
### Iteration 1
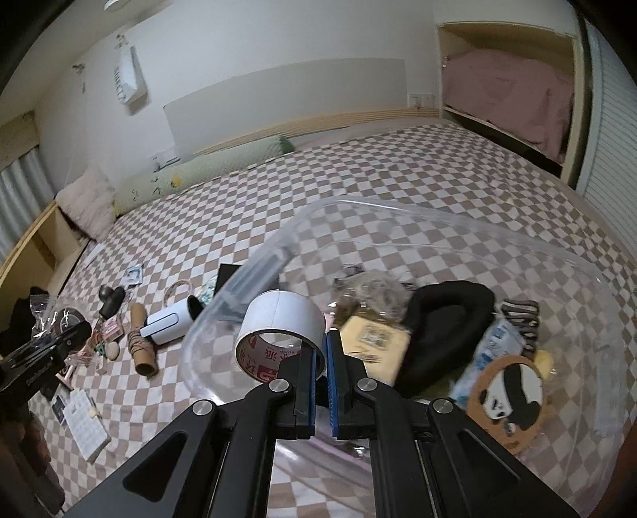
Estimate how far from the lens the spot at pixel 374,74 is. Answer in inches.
33.8 inches.
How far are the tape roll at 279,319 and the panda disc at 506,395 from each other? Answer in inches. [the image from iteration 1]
7.9 inches.

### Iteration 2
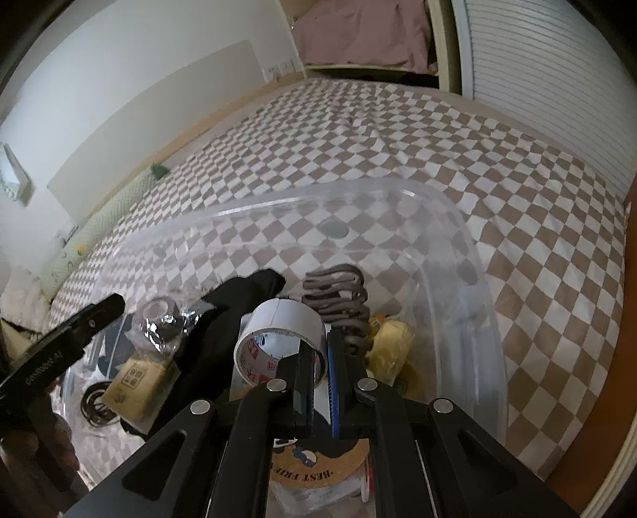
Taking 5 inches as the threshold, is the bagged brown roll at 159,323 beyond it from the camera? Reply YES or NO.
YES.
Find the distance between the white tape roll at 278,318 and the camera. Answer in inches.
4.2 inches.
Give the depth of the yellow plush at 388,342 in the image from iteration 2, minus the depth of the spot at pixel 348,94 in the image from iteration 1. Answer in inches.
-29.3 inches.
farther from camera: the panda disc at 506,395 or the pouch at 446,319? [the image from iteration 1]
The pouch.
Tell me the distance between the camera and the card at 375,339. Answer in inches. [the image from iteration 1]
7.0 inches.
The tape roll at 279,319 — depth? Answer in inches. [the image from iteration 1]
4.2 inches.
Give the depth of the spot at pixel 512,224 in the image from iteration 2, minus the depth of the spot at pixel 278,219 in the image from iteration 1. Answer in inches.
-13.2 inches.
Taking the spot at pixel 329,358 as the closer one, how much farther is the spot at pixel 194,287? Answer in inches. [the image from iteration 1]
16.2 inches.
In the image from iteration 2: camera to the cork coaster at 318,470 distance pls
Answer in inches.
4.9 inches.
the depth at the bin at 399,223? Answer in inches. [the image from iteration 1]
21.2 inches.
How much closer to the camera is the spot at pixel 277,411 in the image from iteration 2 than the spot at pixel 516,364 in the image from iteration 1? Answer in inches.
3.5 inches.
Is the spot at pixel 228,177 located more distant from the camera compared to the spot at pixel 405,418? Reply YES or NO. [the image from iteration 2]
YES.
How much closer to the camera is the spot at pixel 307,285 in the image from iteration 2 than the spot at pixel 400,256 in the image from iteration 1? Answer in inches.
9.9 inches.
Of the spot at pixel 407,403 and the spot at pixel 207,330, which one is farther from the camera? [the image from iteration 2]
The spot at pixel 207,330.
